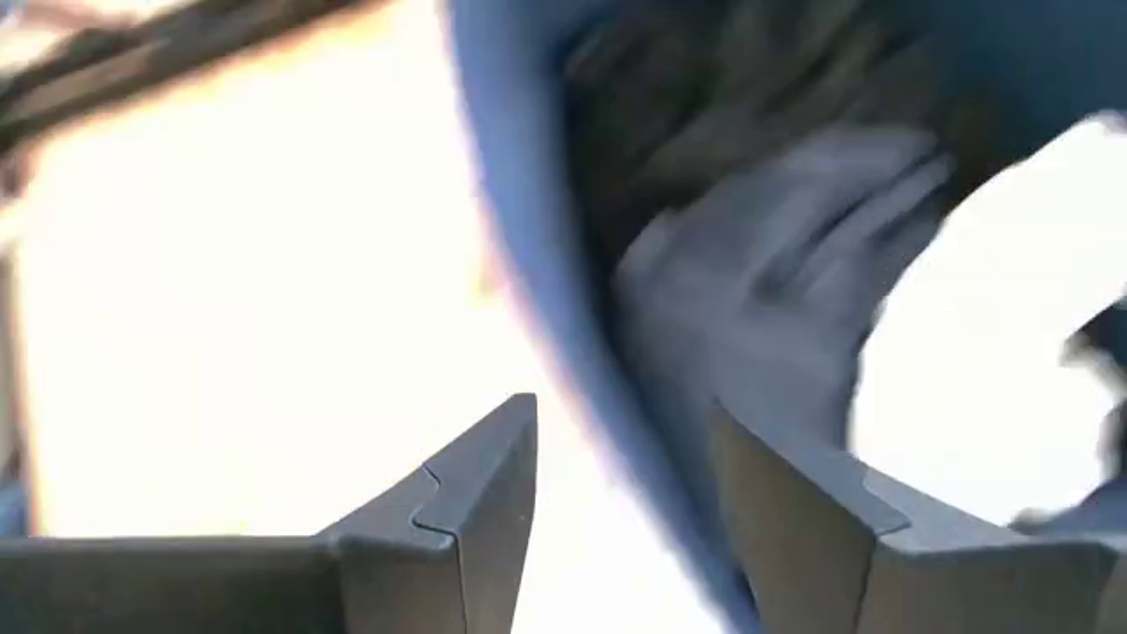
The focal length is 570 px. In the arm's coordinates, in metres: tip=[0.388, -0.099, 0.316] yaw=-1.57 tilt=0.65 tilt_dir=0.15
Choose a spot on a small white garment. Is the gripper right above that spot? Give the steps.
Small white garment: pixel (979, 414)
Going straight down, the gripper lands at: (636, 469)
Error right in the picture ≈ 0.142 m
Error up in the picture ≈ 0.016 m
Picture right, in the arm's axes = (cos(yaw), sin(yaw)) = (cos(-1.57), sin(-1.57)) = (0.001, -1.000)
Picture up, in the arm's axes = (-sin(yaw), cos(yaw)) = (1.000, 0.001)
Move = error right · picture right + error up · picture up = 0.142 · (0.001, -1.000) + 0.016 · (1.000, 0.001) = (0.016, -0.142) m
Target = tip + move = (0.388, -0.099) + (0.016, -0.142) = (0.404, -0.241) m
Length of the move = √(0.016² + (-0.142)²) = 0.143 m
Lined up (within 0.02 m)? 0.143 ≥ 0.02, so no
